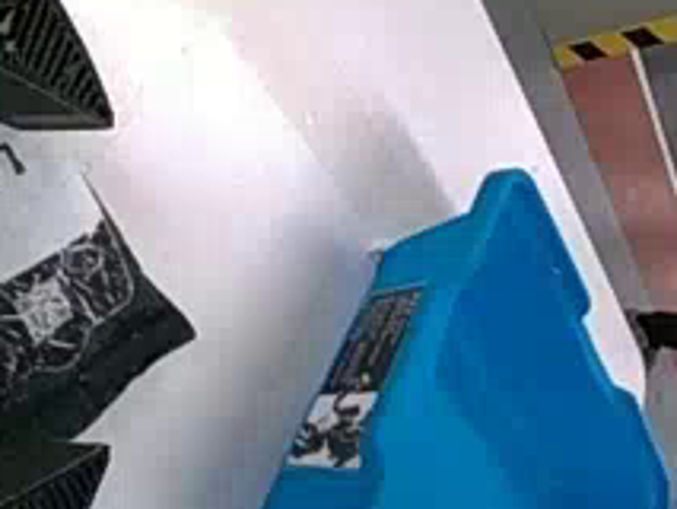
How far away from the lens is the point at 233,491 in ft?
0.90

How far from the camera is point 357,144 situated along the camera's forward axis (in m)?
0.36

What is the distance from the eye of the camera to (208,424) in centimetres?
26.9

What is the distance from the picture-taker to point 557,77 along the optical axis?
8.268ft

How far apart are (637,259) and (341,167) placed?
3.12 meters

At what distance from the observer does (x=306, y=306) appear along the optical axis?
318mm

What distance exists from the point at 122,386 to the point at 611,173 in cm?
301.2

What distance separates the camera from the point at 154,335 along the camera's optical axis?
0.25 metres

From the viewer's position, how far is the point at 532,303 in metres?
0.37

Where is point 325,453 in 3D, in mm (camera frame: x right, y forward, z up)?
(-5, 270, -79)

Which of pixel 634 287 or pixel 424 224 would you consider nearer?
pixel 424 224

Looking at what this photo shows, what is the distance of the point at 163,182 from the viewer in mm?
265

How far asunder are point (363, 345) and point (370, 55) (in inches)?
6.24

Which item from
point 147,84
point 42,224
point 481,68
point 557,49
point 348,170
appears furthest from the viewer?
point 557,49

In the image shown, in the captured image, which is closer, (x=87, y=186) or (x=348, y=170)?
(x=87, y=186)

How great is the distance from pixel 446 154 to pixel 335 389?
0.18 m

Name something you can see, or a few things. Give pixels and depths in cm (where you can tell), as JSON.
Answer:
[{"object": "packet", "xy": [55, 316]}, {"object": "blue bin", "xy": [468, 446], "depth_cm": 42.2}]

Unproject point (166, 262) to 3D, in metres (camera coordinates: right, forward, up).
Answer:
(-0.065, 0.263, -0.003)
